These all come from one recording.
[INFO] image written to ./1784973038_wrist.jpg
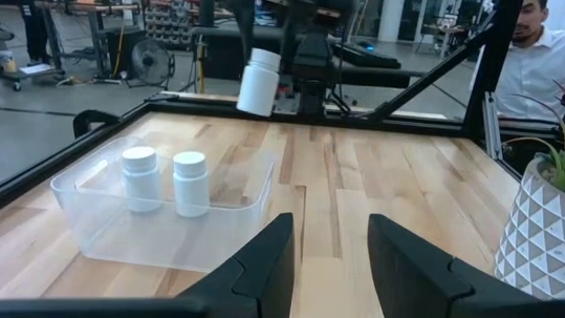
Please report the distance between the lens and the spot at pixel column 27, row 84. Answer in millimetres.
3162 mm.

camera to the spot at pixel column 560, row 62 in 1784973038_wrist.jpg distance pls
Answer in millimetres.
1243 mm.

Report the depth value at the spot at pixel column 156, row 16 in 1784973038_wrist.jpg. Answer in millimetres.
3138 mm.

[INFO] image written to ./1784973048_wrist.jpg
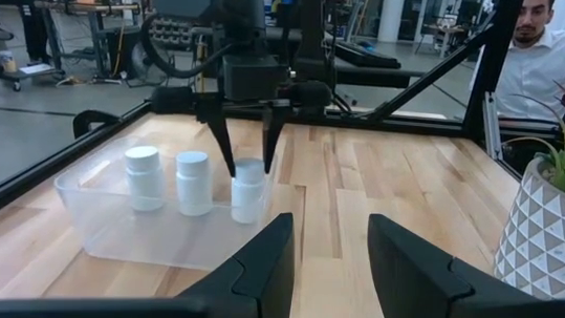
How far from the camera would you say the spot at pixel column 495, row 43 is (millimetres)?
643 mm.

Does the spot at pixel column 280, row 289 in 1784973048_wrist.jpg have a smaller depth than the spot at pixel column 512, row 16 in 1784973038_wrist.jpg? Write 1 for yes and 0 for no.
1

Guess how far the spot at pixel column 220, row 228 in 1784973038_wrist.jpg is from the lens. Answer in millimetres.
311 mm.

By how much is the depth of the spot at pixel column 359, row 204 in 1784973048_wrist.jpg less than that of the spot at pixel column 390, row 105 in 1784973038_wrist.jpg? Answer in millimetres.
242 mm.

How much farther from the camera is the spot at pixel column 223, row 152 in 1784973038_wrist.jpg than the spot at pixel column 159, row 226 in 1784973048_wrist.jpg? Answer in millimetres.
259 mm.

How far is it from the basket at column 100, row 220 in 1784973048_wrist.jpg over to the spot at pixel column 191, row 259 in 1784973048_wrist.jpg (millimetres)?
91 mm.

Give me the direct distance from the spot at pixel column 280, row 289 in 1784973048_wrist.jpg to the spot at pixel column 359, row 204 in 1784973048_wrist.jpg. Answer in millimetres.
403 mm.

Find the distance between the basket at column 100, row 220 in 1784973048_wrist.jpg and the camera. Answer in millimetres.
323 mm.

